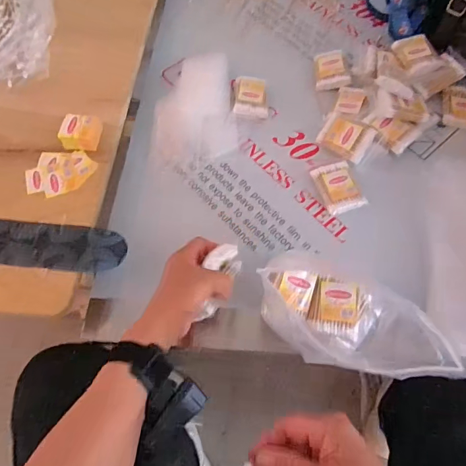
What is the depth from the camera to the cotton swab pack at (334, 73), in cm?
68.8
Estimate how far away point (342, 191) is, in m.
0.578
